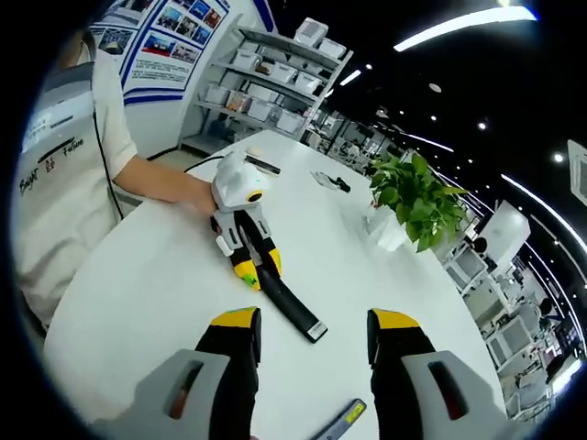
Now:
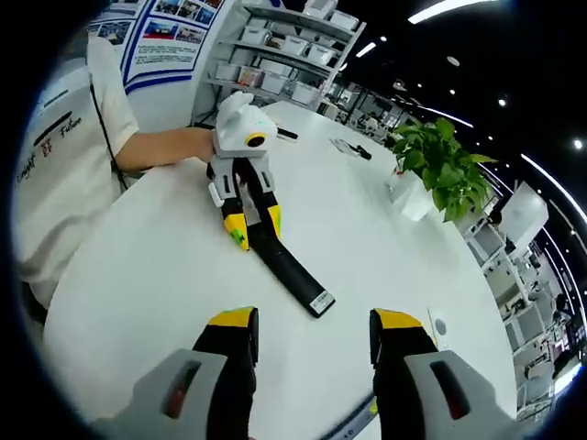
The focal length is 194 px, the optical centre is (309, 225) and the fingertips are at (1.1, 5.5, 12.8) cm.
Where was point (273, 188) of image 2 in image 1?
[270, 233]
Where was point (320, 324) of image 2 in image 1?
[316, 349]
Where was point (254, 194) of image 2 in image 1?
[254, 240]
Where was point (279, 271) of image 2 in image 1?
[281, 306]
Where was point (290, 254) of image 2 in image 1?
[289, 291]
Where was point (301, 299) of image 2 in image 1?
[299, 327]
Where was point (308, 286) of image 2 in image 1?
[305, 317]
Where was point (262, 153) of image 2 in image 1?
[257, 204]
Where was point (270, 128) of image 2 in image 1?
[265, 185]
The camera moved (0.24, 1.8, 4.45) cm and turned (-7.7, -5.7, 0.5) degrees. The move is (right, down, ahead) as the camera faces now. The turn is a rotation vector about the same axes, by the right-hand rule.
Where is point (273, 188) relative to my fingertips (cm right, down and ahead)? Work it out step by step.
Same point in image 1: (270, 233)
Lens distortion: too large to triangulate
Depth by eye ≈ 27.9 cm
Right of the camera ≈ -5.2 cm
Down from the camera ≈ -5.5 cm
Offset = (right, down, depth) − fingertips = (-5.2, -5.5, 27.9) − (1.1, 5.5, 12.8) = (-6.3, -11.0, 15.1) cm
Would closing now pinch that exact spot? no
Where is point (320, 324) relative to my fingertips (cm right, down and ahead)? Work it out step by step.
Same point in image 1: (316, 349)
Lens distortion: too large to triangulate
Depth by eye ≈ 20.6 cm
Right of the camera ≈ 1.3 cm
Down from the camera ≈ 11.7 cm
Offset = (right, down, depth) − fingertips = (1.3, 11.7, 20.6) − (1.1, 5.5, 12.8) = (0.2, 6.2, 7.8) cm
Would closing now pinch that exact spot? no
